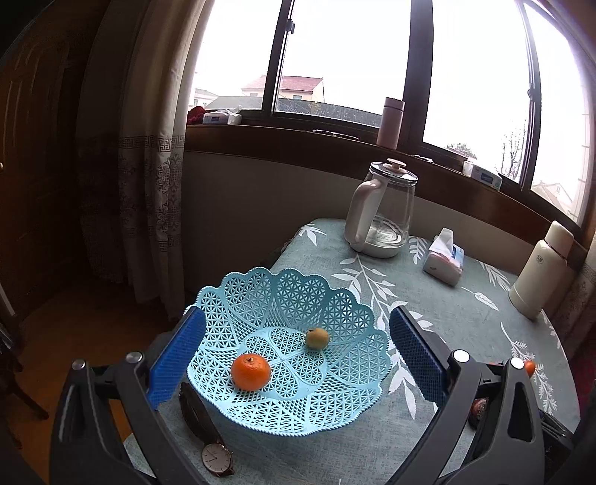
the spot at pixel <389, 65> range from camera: 594 millimetres.
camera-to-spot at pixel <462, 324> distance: 318 millimetres.
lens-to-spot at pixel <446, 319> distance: 328 millimetres.
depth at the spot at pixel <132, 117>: 635 millimetres.
